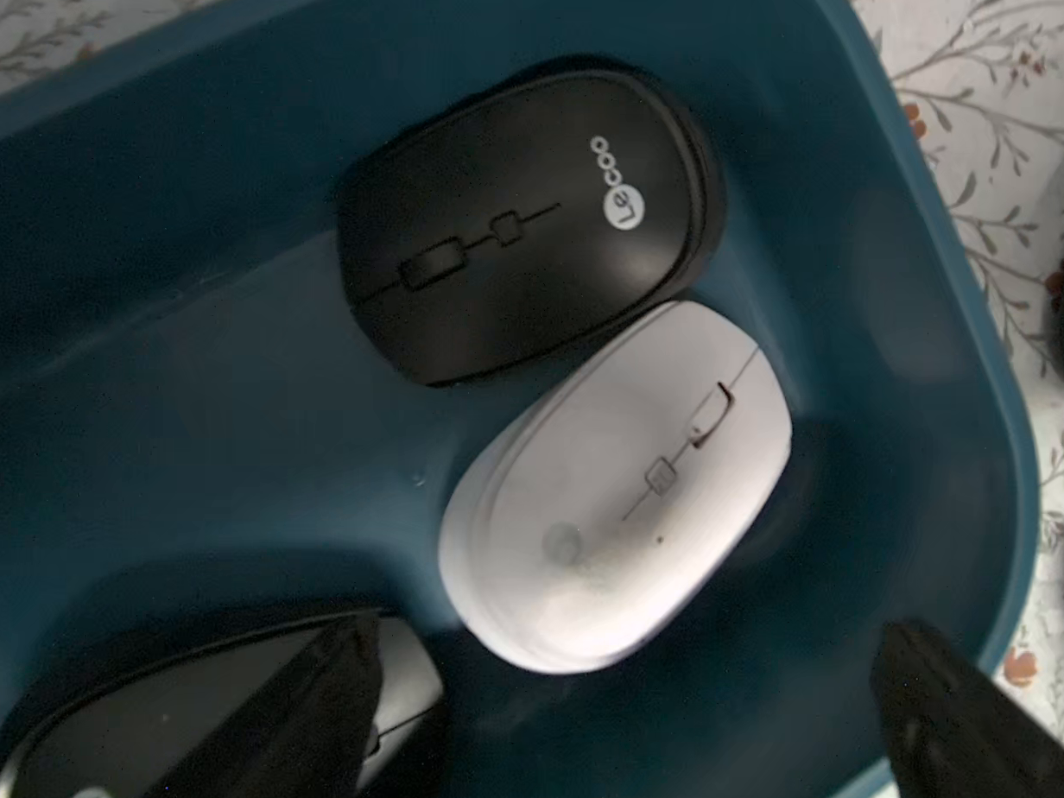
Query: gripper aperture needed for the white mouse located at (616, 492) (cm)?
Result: 5.3 cm
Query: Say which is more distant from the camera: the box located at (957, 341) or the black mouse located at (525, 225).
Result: The black mouse
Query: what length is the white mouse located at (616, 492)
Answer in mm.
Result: 92 mm
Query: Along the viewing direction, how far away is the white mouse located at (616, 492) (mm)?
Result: 128 mm
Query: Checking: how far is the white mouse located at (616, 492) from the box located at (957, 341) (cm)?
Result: 7.5 cm
